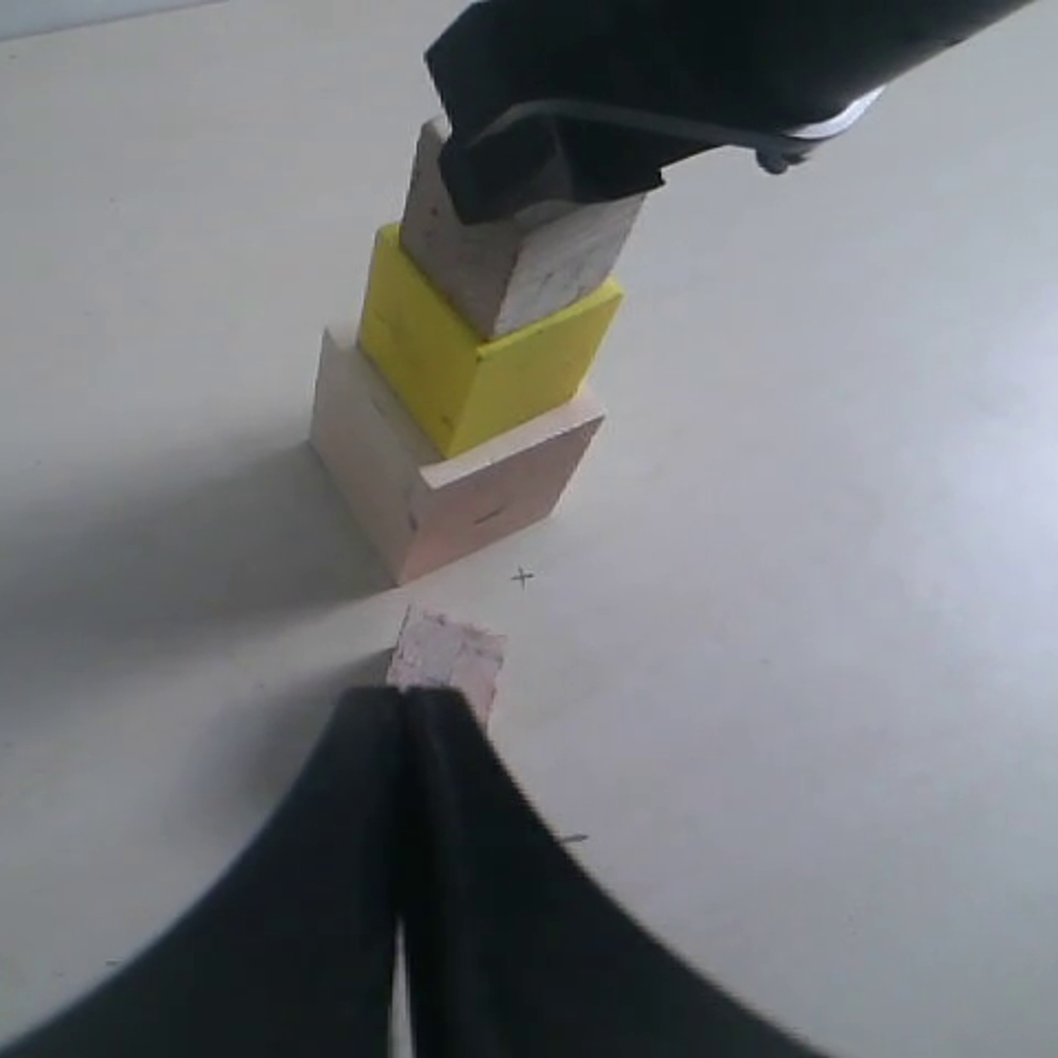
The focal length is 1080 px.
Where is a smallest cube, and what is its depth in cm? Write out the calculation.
Position in the image: (446, 657)
Opposite edges: (395, 646), (497, 681)
Size in the image = sqrt((497 - 395)^2 + (681 - 646)^2) = 108 px
Physical size: about 3.8 cm
Distance = focal length * physical size / size in the image = 1080 * 3.8 / 108 = 38.0 cm
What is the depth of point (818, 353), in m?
0.544
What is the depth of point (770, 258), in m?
0.574
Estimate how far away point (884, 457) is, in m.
0.516
